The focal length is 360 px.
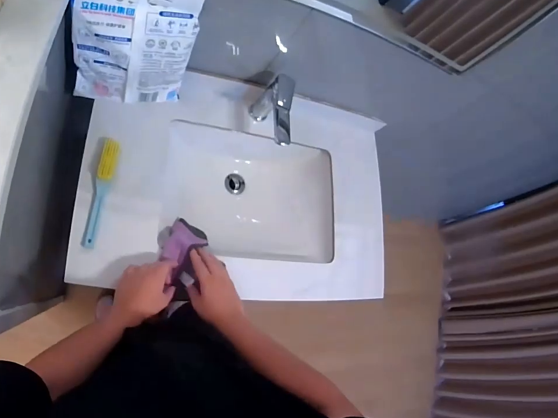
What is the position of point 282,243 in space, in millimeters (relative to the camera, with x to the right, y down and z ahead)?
(9, 86, 913)

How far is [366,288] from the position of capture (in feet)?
2.991

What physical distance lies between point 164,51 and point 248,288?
56.4 centimetres

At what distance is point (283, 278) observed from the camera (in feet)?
2.842

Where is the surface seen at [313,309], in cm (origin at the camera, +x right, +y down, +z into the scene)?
(18.5, 48.6, 170.5)

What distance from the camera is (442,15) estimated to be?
219.9 cm

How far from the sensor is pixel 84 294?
4.193ft

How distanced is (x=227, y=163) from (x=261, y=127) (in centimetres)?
14.3

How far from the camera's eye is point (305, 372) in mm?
469

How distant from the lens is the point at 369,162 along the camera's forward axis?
101.8 cm

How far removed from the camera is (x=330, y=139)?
0.981 m

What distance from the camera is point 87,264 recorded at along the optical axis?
0.616 meters

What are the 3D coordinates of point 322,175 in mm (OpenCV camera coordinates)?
(120, -87, 967)

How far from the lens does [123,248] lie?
65.6 cm
